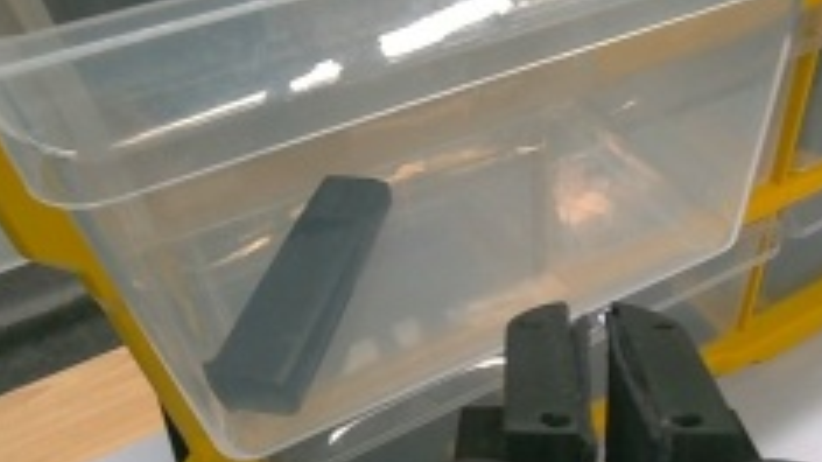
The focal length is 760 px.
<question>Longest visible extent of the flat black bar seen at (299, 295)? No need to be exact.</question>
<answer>4 cm or so.</answer>
